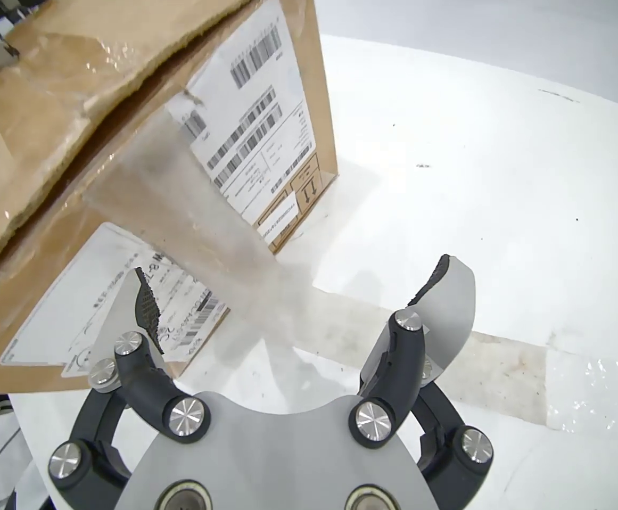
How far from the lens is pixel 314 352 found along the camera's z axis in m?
0.196

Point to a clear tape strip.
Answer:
(203, 212)

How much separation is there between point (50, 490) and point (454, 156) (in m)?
0.469

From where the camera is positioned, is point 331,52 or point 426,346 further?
point 331,52

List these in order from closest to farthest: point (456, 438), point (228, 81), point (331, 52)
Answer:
point (456, 438) → point (228, 81) → point (331, 52)

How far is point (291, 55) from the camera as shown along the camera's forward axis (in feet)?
0.417

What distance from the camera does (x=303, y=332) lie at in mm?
203

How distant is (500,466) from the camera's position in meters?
0.151

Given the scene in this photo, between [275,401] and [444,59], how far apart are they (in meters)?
0.374

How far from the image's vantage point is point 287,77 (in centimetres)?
13.2

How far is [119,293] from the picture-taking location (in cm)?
9.8

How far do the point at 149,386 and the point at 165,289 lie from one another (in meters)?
0.092

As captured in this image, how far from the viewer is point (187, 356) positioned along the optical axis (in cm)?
20.0

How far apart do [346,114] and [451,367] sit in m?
0.252

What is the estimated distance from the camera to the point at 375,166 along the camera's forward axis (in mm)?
240

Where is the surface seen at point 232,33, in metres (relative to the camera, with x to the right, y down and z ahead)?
(-0.032, -0.093, 0.098)

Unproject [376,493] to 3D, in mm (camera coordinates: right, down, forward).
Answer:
(13, 45, 49)

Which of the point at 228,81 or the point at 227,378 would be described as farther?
the point at 227,378
